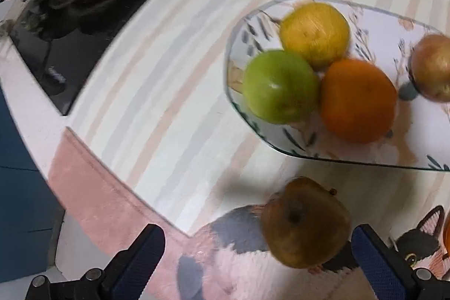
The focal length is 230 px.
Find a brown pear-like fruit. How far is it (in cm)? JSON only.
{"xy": [306, 222], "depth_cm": 12.6}
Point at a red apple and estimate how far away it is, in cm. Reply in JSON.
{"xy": [441, 68], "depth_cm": 13.1}
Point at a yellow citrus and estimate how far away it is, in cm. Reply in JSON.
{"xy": [315, 33], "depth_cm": 14.4}
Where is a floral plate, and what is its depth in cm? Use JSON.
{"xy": [437, 129], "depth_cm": 17.4}
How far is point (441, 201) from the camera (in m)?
0.175
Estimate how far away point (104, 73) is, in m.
0.220
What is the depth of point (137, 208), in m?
0.200
